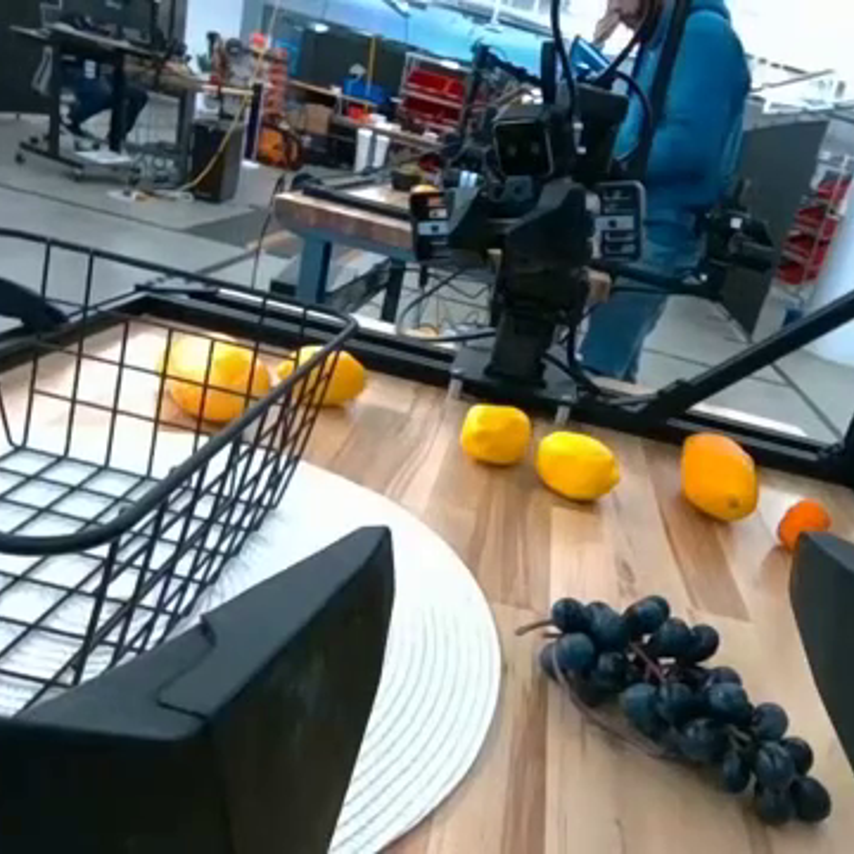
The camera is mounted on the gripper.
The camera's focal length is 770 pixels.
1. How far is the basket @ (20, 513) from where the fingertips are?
0.406 metres
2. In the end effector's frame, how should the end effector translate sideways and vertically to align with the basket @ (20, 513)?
left by 0.284 metres, down by 0.121 metres
